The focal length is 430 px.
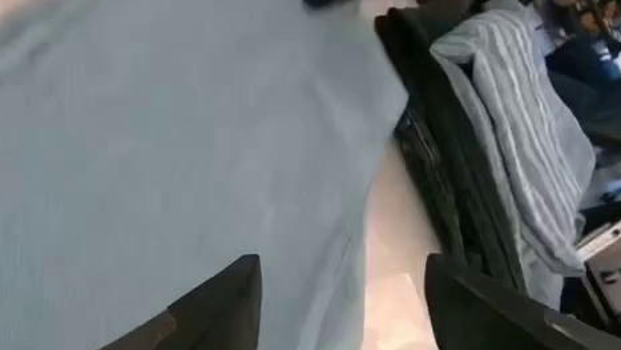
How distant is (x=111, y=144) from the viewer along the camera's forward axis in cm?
23.2

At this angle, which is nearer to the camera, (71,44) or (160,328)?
(160,328)

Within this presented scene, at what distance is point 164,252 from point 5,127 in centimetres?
9.7

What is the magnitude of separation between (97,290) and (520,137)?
39.2 cm

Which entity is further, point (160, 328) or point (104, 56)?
point (104, 56)

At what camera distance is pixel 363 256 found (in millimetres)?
340

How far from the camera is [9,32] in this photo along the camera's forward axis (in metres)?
0.217

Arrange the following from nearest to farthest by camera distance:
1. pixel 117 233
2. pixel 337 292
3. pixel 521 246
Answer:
pixel 117 233, pixel 337 292, pixel 521 246

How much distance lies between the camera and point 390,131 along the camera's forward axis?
411 millimetres

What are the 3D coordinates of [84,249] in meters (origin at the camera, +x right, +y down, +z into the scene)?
(-0.110, 0.036, 0.205)

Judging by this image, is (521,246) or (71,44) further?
(521,246)

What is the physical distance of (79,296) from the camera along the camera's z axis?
19.6 cm

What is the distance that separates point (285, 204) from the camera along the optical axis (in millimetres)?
301

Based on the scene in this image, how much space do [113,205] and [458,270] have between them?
187 millimetres

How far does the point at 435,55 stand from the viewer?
39.4cm

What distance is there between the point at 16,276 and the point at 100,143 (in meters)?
0.078

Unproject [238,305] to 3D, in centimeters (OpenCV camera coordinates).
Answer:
(-1.4, 2.5, 8.1)

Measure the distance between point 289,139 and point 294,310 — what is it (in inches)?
4.89

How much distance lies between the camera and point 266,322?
0.853 feet

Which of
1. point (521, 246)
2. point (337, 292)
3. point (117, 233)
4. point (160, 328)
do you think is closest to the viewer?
point (160, 328)

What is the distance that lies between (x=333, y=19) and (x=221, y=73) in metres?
0.152

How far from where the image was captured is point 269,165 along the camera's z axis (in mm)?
303

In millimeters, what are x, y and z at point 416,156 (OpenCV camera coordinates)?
(101, -17, 415)
